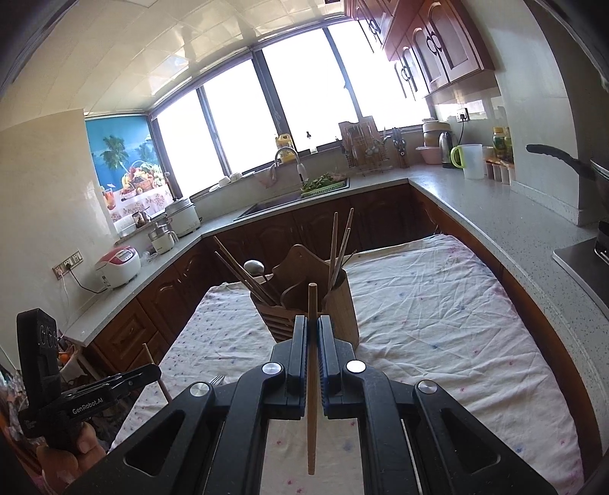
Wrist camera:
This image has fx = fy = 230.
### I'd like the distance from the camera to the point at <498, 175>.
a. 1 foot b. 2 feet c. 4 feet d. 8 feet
b.

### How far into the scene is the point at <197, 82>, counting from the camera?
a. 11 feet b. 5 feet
b.

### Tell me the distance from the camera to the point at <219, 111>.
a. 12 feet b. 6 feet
b.

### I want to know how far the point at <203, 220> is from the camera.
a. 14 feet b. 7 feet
b.

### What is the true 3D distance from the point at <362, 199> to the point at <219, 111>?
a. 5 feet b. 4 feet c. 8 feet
a.

